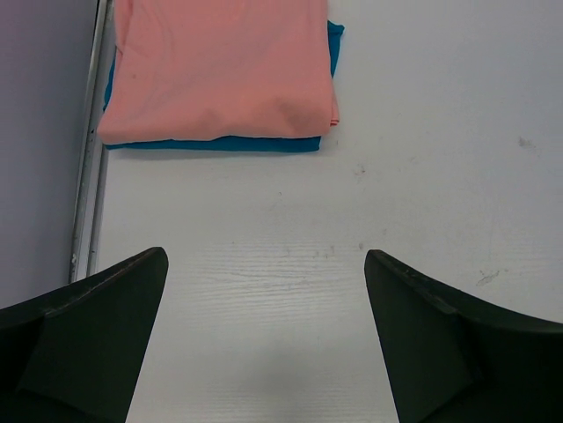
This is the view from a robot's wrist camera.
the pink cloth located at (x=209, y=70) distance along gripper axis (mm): 252
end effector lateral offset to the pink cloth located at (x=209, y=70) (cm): 6.5 to the left
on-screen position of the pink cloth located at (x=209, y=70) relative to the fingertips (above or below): above
